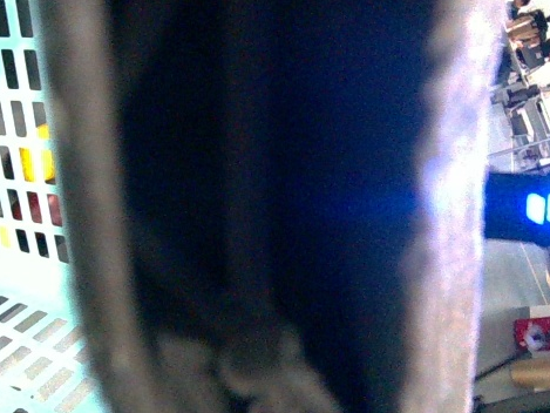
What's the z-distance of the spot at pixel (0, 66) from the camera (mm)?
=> 244 millimeters
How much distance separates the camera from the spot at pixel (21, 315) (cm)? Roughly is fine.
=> 27 centimeters
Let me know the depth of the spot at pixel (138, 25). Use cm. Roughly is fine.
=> 12 centimeters
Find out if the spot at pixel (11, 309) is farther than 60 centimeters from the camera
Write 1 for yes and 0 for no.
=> 0
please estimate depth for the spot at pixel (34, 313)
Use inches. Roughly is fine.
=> 11 inches
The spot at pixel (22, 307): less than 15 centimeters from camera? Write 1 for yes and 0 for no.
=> 0
